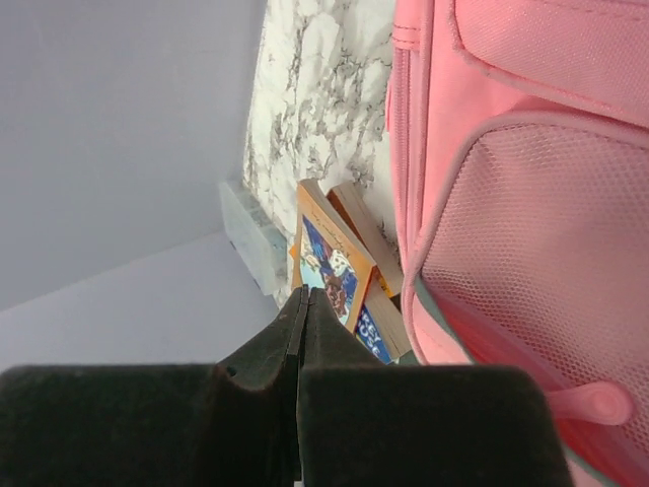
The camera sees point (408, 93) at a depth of 6.4 inches.
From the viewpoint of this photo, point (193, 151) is 25.5 inches away.
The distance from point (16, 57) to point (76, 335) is 22.7 inches.
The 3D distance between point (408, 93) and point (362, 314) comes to 11.0 inches.
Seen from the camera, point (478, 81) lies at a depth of 5.3 inches.
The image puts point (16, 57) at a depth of 15.1 inches.
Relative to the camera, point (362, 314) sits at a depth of 16.2 inches.
